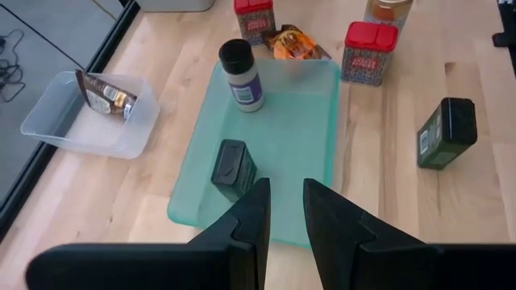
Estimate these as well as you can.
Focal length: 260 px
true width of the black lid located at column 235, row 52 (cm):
4
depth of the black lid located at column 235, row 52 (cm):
34
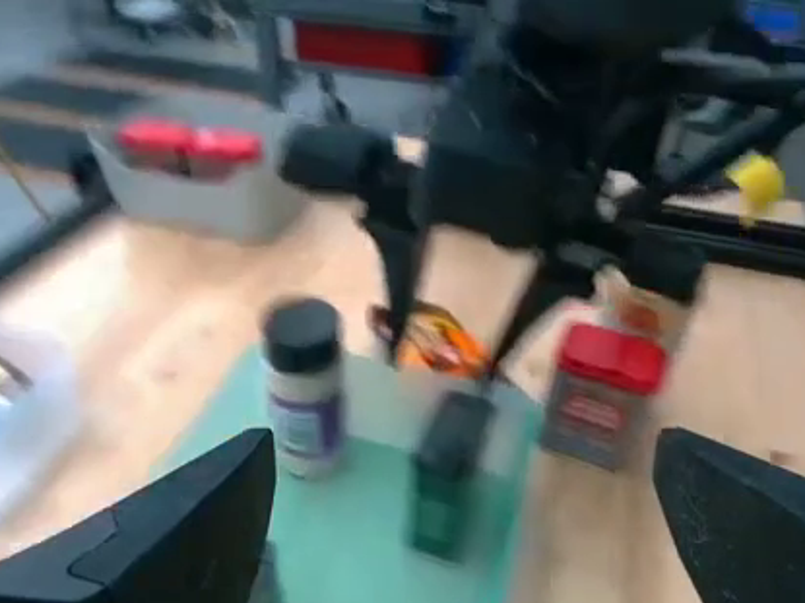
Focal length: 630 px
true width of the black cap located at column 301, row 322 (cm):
4
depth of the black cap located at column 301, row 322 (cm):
35
